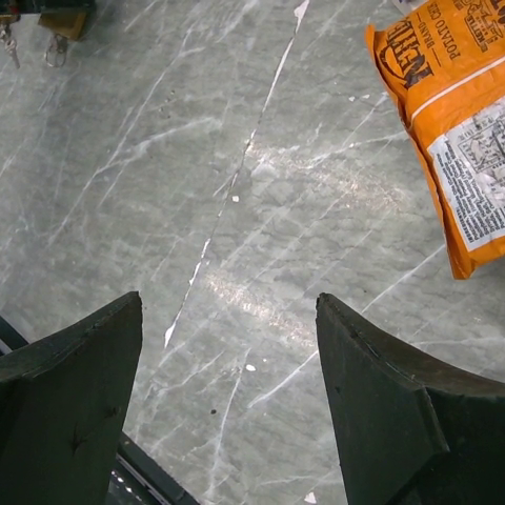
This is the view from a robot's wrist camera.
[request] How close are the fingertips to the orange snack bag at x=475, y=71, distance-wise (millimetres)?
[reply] 182
